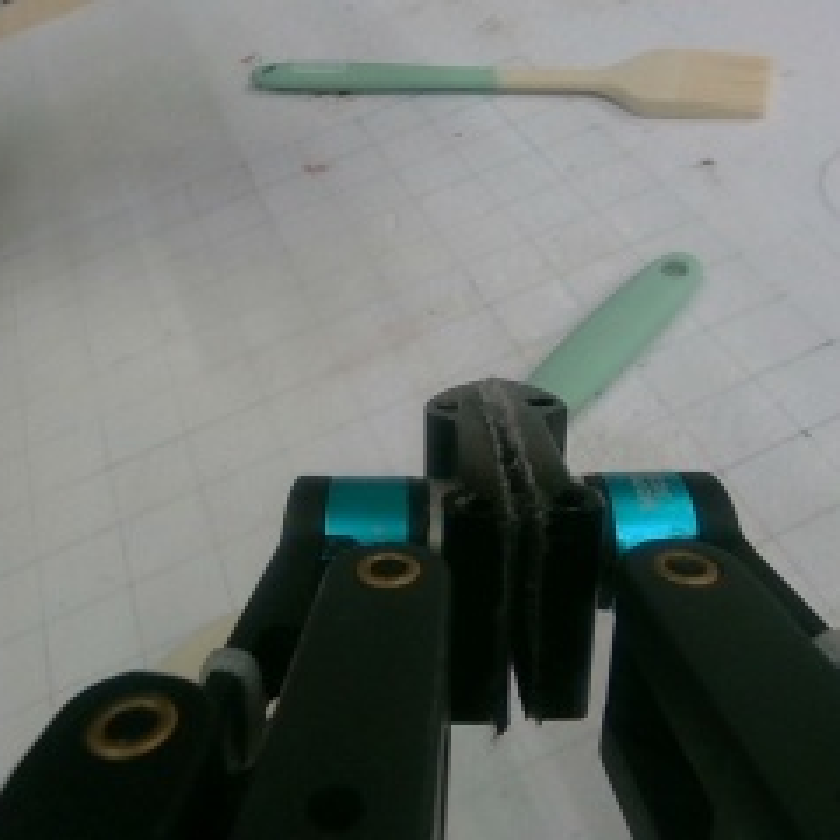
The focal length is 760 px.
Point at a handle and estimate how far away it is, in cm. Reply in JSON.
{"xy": [621, 323], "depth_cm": 20.5}
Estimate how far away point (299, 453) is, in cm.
20.8
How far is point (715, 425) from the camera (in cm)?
19.0
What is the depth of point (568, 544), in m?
0.07
